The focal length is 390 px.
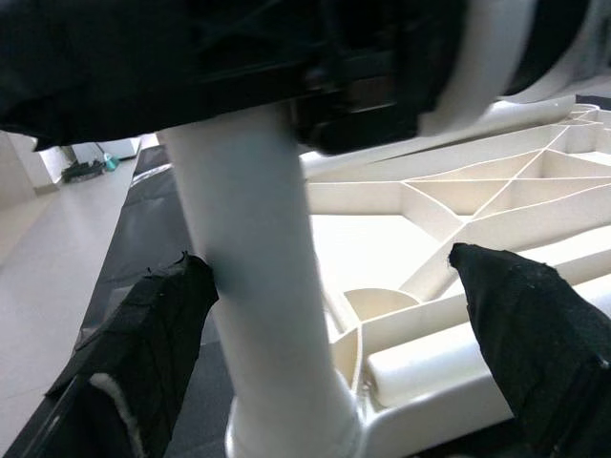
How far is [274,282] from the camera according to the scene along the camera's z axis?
103 mm

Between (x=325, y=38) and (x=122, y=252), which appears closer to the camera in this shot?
(x=325, y=38)

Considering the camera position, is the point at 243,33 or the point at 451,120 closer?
the point at 243,33

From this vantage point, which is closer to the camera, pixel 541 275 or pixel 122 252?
pixel 541 275

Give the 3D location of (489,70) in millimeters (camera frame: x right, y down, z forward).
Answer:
(35, -31, 75)

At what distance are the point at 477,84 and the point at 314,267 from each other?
62 millimetres

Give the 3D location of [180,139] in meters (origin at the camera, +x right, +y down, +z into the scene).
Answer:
(-0.027, -0.019, 0.084)

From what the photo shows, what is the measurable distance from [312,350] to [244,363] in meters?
0.021

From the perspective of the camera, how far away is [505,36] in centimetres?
7.2

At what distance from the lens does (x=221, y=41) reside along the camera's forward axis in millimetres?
62

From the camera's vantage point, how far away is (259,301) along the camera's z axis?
4.11 inches

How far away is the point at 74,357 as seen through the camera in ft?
0.210

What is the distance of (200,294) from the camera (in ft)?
0.303

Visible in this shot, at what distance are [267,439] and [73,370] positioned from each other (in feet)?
0.294

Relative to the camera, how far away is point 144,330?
2.65 inches

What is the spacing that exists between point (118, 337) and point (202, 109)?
41mm

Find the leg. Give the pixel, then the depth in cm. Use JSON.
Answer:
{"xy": [268, 314], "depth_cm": 10.6}

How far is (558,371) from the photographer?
0.067 m
